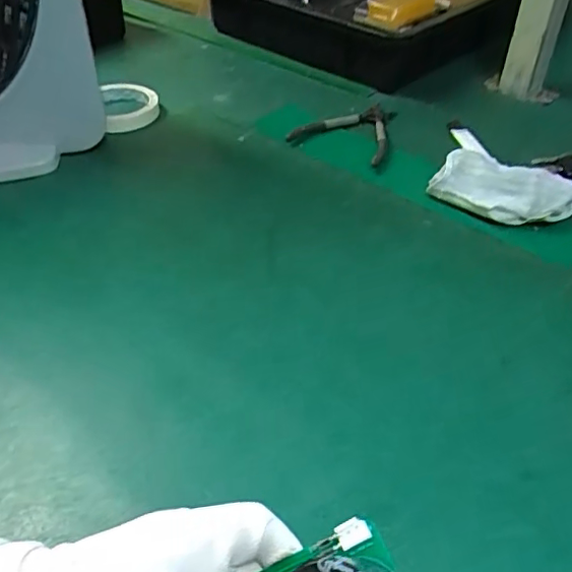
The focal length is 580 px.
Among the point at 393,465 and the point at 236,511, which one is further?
the point at 393,465

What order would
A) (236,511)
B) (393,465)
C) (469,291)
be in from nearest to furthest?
(236,511) → (393,465) → (469,291)

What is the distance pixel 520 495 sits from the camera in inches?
13.01

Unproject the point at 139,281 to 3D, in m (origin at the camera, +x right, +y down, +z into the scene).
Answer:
(-0.117, -0.003, 0.462)

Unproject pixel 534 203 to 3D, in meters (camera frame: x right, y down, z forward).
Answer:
(0.221, -0.073, 0.520)

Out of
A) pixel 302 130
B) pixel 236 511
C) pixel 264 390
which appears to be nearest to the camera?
pixel 236 511

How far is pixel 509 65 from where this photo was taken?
725 mm

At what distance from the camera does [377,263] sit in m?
0.469

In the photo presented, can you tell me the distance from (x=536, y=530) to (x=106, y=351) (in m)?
0.298

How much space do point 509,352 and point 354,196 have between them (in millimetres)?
219

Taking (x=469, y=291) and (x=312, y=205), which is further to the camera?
(x=312, y=205)

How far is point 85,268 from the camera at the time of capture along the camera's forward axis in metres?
0.478

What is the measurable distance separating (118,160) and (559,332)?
1.484 feet

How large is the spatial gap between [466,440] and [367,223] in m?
0.228

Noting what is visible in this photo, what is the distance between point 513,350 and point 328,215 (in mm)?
196

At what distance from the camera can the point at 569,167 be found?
613 millimetres

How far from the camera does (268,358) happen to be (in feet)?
1.298

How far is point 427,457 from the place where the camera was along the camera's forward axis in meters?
0.345

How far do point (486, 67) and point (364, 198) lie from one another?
477mm

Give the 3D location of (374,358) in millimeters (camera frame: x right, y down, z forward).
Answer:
(60, 49, 394)

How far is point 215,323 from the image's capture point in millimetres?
422

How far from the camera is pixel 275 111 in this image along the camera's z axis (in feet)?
2.263

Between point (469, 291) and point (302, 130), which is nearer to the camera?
point (469, 291)
